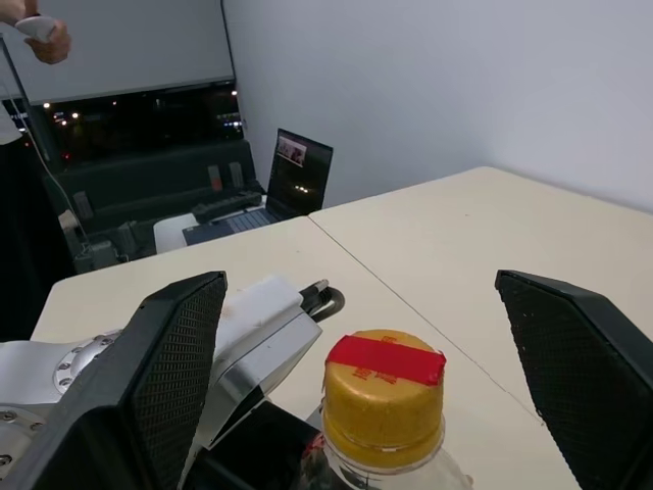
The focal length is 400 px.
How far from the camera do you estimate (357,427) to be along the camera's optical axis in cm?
9.3

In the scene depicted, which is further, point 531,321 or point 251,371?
point 251,371

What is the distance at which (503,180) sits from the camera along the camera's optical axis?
706 mm

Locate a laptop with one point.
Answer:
[291, 174]

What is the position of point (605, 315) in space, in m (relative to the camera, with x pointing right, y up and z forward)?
(0.050, -0.012, 0.070)

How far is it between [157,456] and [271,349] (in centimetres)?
6.2

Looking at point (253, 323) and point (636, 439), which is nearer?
point (636, 439)

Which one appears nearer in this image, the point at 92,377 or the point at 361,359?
the point at 92,377

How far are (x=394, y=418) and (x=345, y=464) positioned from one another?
0.067 ft

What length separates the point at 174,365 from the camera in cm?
7.0

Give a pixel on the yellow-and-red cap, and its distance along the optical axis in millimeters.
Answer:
(384, 394), 91 millimeters

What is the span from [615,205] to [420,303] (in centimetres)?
36.9

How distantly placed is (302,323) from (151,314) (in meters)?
0.072

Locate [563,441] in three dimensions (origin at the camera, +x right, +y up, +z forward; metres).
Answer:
(0.046, -0.037, 0.076)

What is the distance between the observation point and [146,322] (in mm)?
72

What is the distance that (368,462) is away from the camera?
95 millimetres

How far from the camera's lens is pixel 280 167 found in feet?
3.289

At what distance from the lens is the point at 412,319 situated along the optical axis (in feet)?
1.334

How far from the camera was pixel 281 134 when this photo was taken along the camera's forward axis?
2.950 feet
